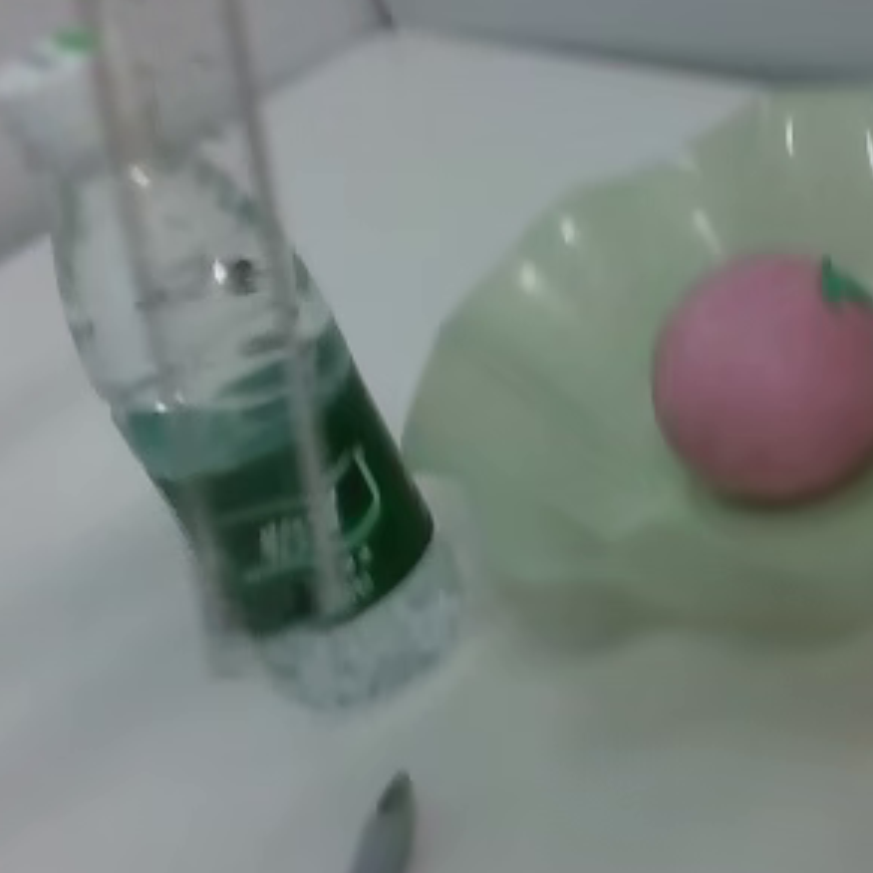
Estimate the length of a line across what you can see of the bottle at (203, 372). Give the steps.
True span ≈ 5.6 cm
Endpoints: (115, 412), (330, 315)
Apparent span = √((330 − 115)² + (412 − 315)²) = 236 px
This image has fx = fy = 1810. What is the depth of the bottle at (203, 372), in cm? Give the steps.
Distance from the camera = focal length × true span / apparent span = 1810 × 5.6 / 236 = 42.9 cm
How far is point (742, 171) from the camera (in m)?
0.538
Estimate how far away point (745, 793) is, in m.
0.397
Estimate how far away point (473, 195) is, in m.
0.716
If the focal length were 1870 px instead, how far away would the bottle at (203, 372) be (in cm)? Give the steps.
Distance from the camera = focal length × true span / apparent span = 1870 × 5.6 / 236 = 44.4 cm
